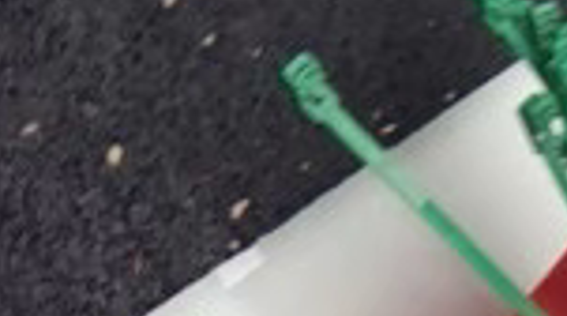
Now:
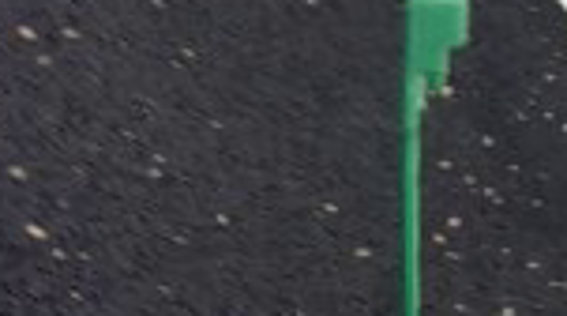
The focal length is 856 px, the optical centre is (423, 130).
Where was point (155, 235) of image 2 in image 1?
out of view
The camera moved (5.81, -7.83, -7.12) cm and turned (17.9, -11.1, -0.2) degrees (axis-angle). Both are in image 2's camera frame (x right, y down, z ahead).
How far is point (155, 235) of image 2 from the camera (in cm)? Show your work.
In image 1: out of view, so can't triangulate
Depth by eye ≈ 33.3 cm
